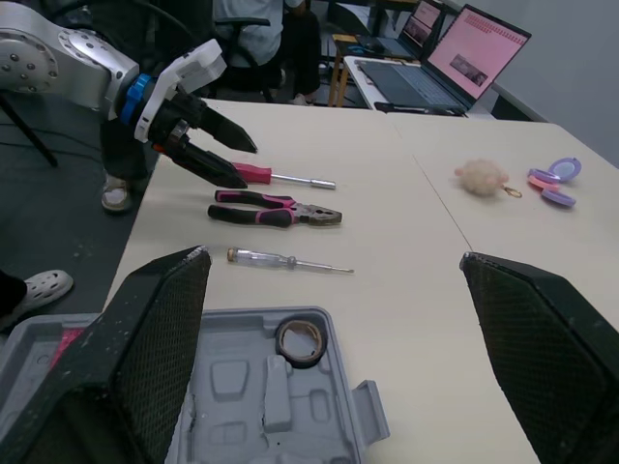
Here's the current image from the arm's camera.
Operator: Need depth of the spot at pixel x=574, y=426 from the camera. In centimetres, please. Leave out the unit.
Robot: 6.2
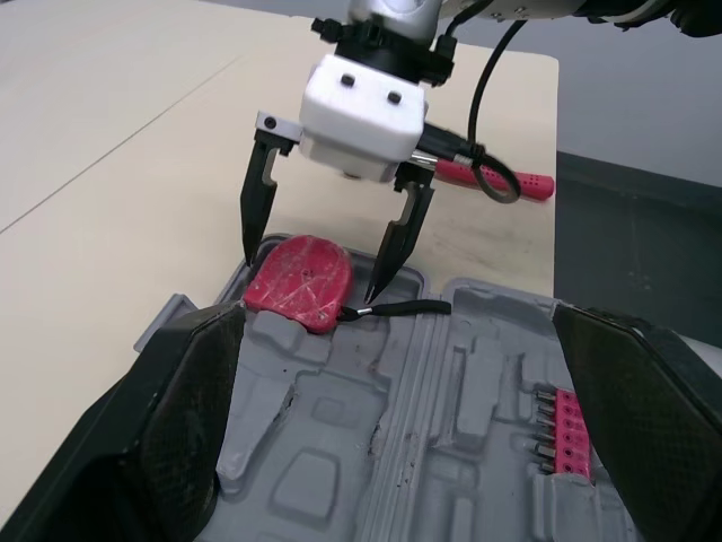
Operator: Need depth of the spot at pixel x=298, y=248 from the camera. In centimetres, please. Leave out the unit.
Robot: 28.8
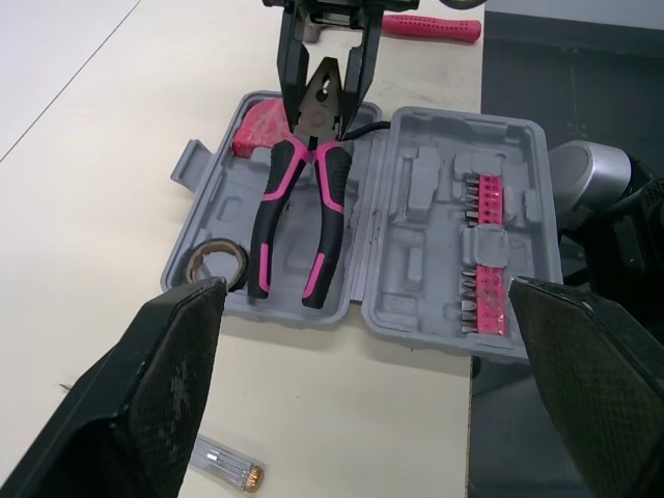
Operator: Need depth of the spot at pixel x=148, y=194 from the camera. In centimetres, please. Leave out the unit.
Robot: 31.1
